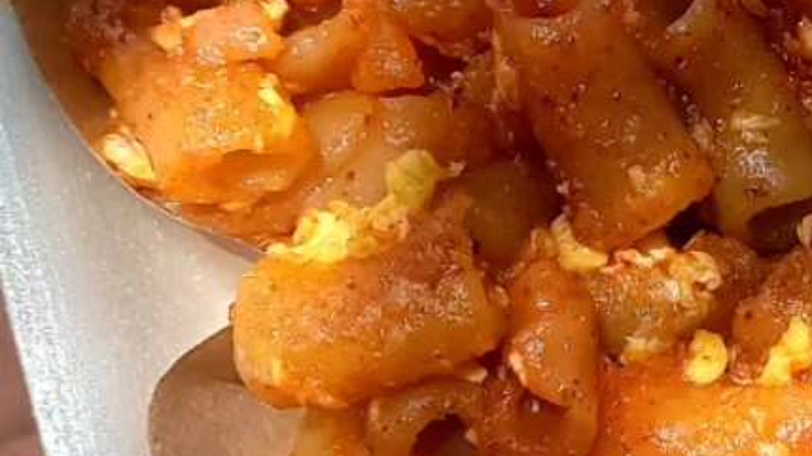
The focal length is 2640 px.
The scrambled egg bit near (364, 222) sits 24 cm from the camera.
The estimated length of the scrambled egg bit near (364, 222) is 2 cm.
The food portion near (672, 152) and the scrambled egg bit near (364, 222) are 3 cm apart.
